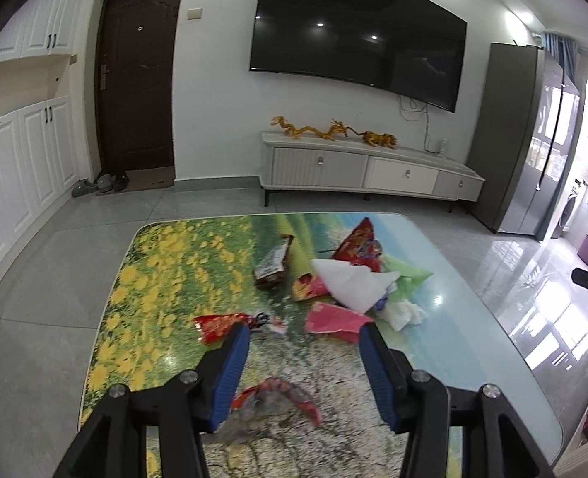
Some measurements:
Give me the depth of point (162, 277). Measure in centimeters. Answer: 33.2 cm
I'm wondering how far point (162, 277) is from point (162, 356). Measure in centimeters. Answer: 13.2 cm
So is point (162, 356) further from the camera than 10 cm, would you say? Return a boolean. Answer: true
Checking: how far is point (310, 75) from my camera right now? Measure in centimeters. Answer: 134.7 cm
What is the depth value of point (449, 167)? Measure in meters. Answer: 1.617 m
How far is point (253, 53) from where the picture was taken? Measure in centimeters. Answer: 118.8 cm
